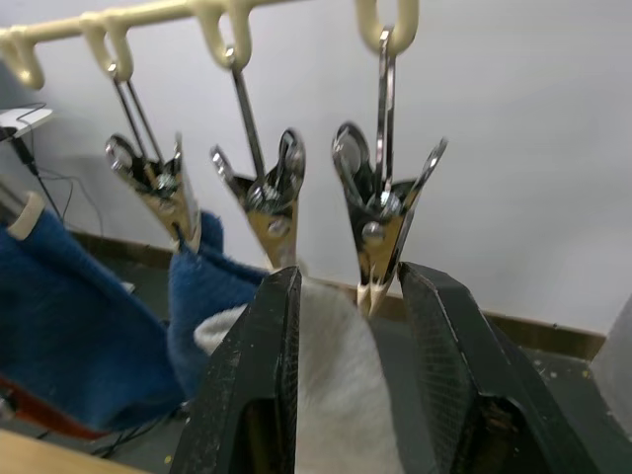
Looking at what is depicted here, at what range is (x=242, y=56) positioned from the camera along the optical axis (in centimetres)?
17.8

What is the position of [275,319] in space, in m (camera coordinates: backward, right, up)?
(-0.075, -0.008, -0.017)

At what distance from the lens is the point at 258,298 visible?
8.2 centimetres

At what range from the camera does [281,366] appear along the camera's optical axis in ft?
0.215

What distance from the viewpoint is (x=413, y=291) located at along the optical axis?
93mm

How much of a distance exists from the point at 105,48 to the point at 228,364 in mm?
188

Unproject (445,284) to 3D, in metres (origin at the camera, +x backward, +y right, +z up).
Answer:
(-0.082, 0.028, -0.011)

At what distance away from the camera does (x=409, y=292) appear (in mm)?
97

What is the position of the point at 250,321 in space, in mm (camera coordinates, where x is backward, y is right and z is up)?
(-75, -12, -18)

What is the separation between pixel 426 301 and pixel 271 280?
36 mm

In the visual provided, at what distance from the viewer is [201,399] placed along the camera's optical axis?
0.062 m

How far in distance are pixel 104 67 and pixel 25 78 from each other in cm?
5.2

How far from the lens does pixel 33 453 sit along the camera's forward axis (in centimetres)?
26.3

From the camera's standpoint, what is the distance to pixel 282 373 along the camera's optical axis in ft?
0.214

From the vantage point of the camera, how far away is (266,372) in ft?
0.208

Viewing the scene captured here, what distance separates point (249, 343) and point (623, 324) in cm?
105.5
